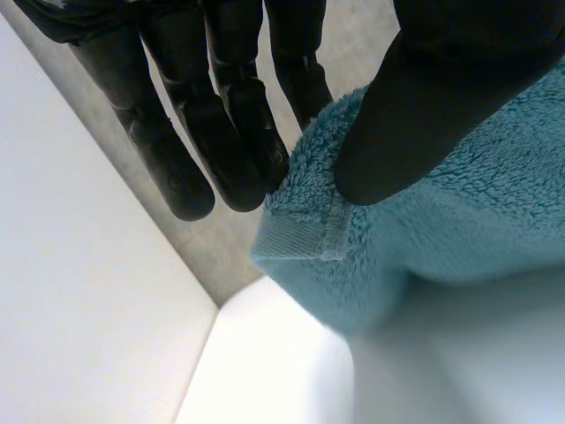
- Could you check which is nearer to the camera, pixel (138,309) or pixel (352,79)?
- pixel (138,309)
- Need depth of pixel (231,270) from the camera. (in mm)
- 673mm
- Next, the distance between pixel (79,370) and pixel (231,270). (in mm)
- 357mm
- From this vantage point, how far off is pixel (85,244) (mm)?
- 441mm
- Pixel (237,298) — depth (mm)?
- 647mm
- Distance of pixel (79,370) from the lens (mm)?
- 332mm
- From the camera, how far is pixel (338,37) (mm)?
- 586mm
